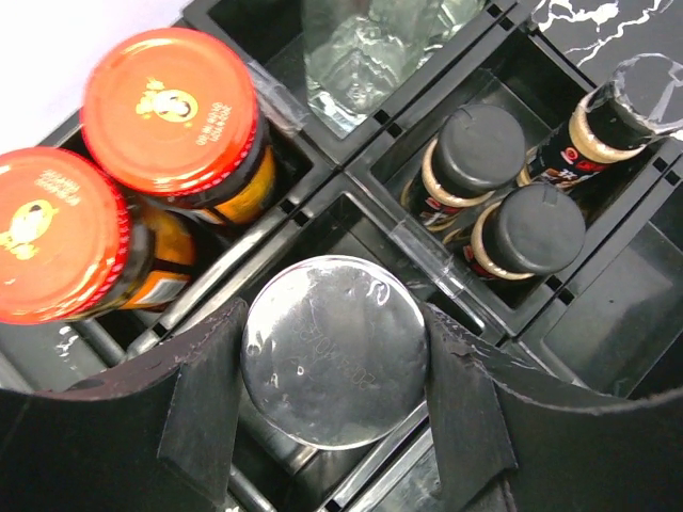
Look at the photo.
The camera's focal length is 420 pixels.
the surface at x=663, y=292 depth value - 11.4 inches
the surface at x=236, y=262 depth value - 8.3 inches
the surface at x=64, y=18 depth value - 11.1 inches
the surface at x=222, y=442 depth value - 4.4 inches
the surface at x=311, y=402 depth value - 4.8 inches
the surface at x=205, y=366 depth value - 3.8 inches
